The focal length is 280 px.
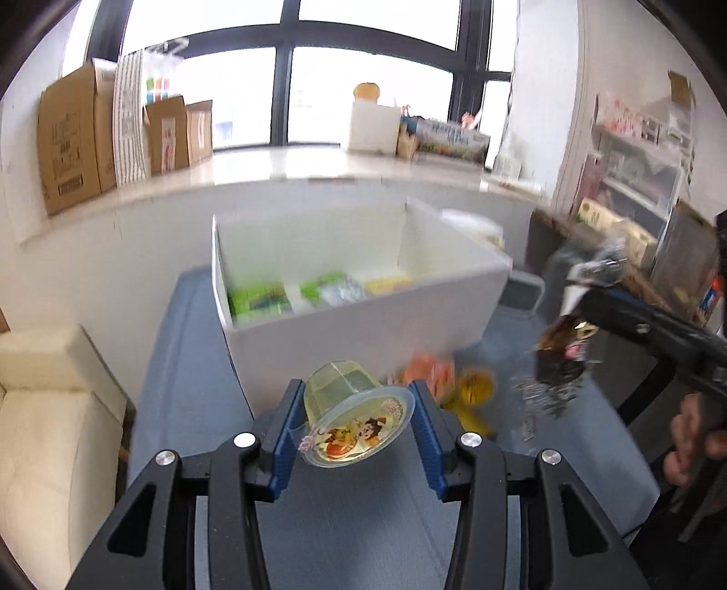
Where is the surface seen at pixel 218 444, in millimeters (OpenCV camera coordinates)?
(-124, 117, 206)

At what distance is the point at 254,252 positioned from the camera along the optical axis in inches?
13.52

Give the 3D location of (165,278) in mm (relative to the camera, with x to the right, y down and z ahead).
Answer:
(-394, -71, 471)

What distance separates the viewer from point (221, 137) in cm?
76.9

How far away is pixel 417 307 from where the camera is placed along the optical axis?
23.0 cm

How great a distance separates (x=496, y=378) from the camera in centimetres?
29.9

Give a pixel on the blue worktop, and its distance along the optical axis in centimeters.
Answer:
(191, 363), 27.1 centimeters

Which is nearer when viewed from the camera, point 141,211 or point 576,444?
point 576,444

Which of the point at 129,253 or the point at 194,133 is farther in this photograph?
the point at 194,133

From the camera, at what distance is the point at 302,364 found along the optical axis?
20.8cm

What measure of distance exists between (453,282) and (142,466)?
331mm

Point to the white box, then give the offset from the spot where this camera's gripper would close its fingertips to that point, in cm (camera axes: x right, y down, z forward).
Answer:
(364, 327), offset (0.5, -2.4, 8.4)

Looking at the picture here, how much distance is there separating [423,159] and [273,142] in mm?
526

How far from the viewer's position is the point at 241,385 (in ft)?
0.64

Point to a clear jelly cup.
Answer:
[357,420]

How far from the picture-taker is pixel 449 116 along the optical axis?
36.18 inches

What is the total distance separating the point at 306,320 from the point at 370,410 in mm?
92

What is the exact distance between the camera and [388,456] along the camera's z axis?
0.724 ft

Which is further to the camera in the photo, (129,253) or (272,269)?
(129,253)

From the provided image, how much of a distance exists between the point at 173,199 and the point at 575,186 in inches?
41.68
